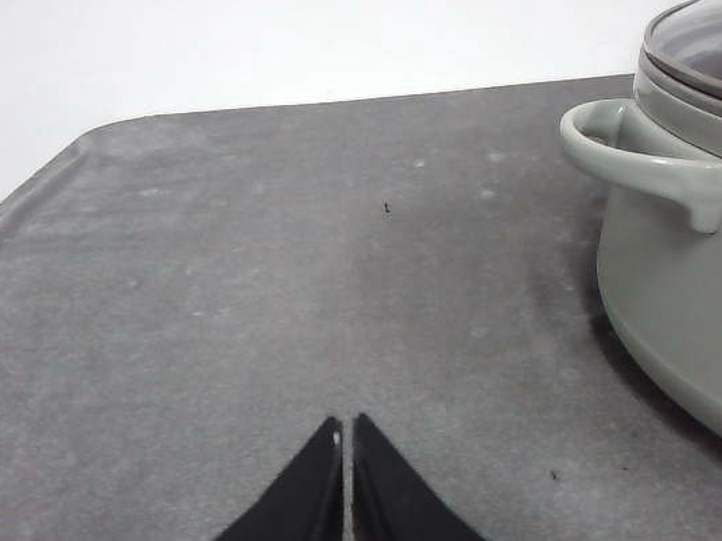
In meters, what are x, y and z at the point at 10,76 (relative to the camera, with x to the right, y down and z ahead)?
(-0.412, -0.229, 0.725)

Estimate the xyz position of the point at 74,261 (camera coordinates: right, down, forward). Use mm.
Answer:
(-209, -6, 447)

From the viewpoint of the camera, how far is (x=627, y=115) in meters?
0.25

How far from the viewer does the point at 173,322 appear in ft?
1.21

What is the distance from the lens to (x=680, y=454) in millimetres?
254

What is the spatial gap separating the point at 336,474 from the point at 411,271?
11.74 inches

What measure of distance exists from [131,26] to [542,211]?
0.51m

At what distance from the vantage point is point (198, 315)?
37.4 centimetres

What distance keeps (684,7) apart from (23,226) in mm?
490

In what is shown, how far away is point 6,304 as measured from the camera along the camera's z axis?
40.3 cm

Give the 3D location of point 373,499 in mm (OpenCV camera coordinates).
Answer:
(2, 35, 91)

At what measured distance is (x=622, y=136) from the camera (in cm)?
25.5

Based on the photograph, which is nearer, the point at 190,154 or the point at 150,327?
the point at 150,327

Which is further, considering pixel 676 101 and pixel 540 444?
pixel 540 444

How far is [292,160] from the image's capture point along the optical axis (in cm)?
58.3

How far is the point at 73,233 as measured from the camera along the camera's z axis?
0.49 metres

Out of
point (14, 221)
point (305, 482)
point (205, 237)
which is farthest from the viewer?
point (14, 221)

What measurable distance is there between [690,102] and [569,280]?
0.556ft

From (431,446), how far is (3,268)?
1.155 feet

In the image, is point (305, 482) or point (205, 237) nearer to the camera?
point (305, 482)

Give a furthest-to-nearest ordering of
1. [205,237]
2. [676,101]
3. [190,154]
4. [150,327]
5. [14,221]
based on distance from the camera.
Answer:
1. [190,154]
2. [14,221]
3. [205,237]
4. [150,327]
5. [676,101]

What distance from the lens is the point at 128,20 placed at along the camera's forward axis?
68.9 centimetres

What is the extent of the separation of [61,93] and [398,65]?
0.40 m
